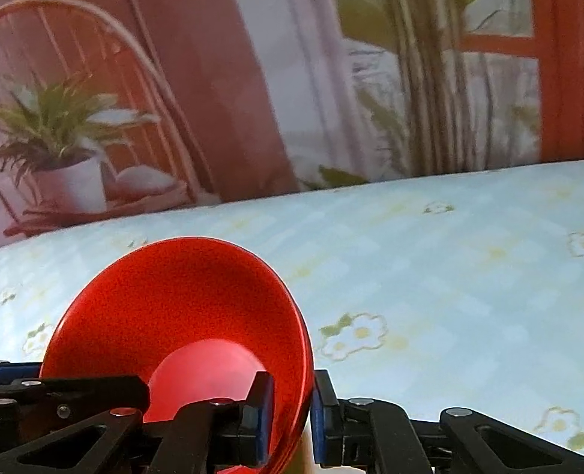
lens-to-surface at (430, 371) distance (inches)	10.0
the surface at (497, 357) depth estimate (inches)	9.7
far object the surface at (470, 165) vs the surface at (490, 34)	surface at (470, 165)
